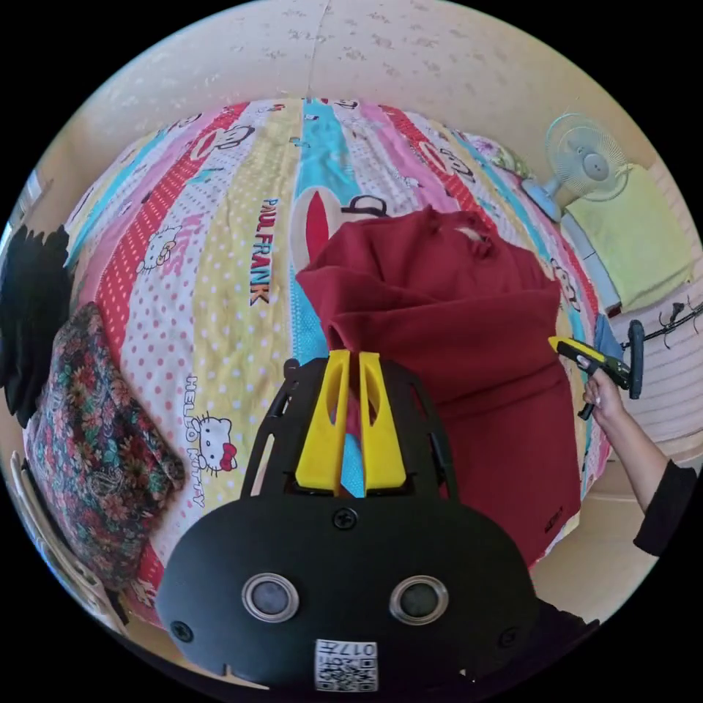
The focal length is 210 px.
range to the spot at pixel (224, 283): 185 millimeters.
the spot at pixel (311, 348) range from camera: 197 millimeters.
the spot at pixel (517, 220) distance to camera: 401 millimeters.
